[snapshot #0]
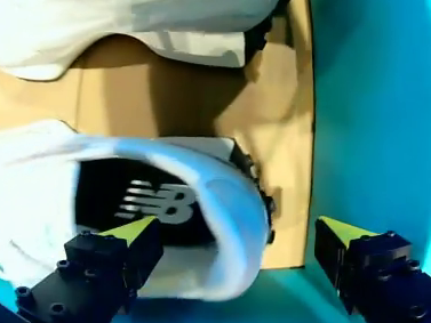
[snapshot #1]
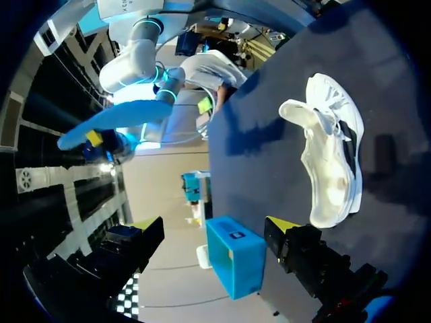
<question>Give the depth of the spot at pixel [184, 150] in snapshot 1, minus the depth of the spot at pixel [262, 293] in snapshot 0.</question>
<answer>220.5 centimetres</answer>
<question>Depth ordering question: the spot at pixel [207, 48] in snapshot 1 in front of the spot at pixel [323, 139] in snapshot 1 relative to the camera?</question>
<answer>nope</answer>
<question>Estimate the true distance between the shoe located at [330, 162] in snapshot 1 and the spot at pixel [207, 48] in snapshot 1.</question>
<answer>roughly 242.0 centimetres</answer>
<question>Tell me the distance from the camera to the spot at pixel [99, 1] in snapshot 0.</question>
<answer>roughly 9.4 centimetres</answer>
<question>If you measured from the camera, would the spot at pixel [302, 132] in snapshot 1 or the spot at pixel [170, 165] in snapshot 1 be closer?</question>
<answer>the spot at pixel [302, 132] in snapshot 1</answer>
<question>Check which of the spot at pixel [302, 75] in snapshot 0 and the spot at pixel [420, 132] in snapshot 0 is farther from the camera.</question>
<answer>the spot at pixel [302, 75] in snapshot 0</answer>
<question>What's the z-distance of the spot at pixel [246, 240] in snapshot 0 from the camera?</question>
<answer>roughly 8.6 centimetres</answer>
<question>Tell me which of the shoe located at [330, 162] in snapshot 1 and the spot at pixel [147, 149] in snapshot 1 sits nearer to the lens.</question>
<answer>the shoe located at [330, 162] in snapshot 1</answer>
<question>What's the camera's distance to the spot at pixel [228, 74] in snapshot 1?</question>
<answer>roughly 90.8 centimetres</answer>
